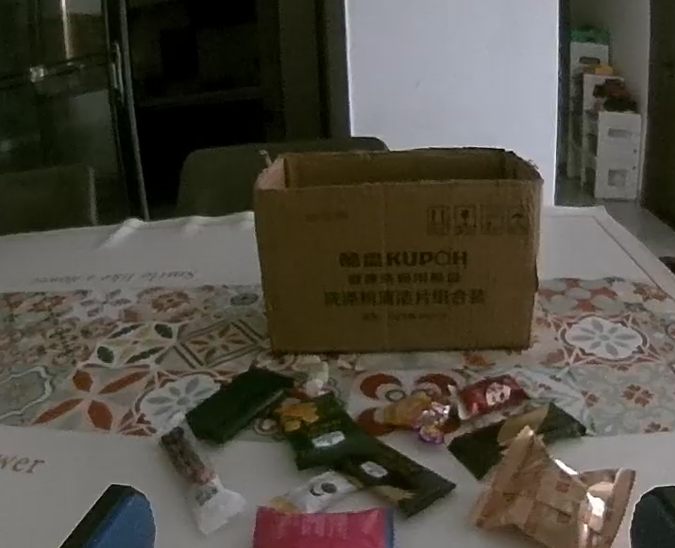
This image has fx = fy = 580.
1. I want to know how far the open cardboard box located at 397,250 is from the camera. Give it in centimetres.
I'd say 46 centimetres.
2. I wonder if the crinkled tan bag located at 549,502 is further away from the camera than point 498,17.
nope
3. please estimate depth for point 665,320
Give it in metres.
About 0.52 metres from the camera.
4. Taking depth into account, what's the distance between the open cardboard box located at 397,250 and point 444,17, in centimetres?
They're about 127 centimetres apart.
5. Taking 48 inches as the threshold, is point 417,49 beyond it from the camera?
yep
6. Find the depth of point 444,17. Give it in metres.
I'd say 1.49 metres.
